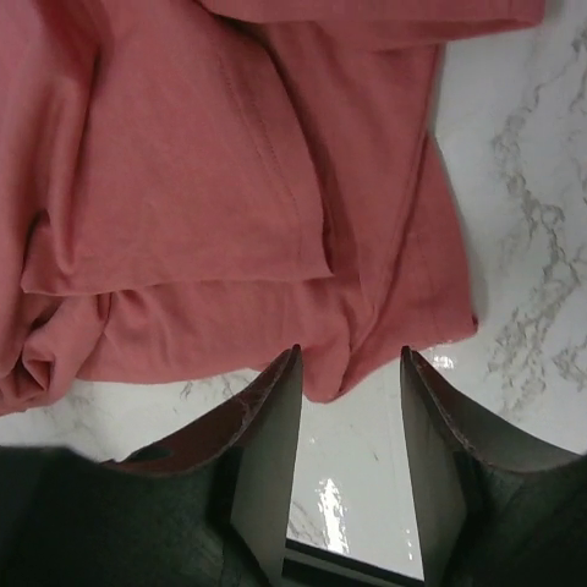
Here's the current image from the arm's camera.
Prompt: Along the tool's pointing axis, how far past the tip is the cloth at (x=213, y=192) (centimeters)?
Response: 9.0

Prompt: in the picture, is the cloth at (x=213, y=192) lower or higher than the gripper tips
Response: higher

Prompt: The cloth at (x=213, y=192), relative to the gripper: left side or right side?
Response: left

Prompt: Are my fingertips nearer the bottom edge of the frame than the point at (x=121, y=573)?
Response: no

